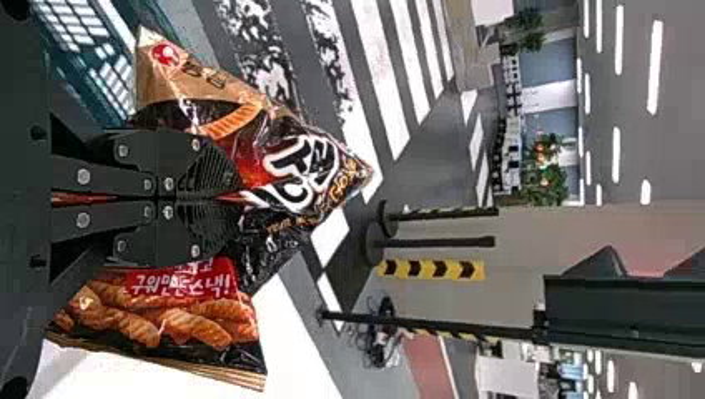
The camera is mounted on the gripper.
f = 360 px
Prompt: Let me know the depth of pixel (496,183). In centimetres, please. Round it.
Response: 878

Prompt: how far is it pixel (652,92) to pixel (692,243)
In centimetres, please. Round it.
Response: 401

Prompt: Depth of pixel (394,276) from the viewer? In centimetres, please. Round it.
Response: 277

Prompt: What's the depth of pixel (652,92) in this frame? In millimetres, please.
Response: 4984

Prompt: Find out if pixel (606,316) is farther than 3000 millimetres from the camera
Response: No.

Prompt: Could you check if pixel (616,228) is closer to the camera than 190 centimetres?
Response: No.

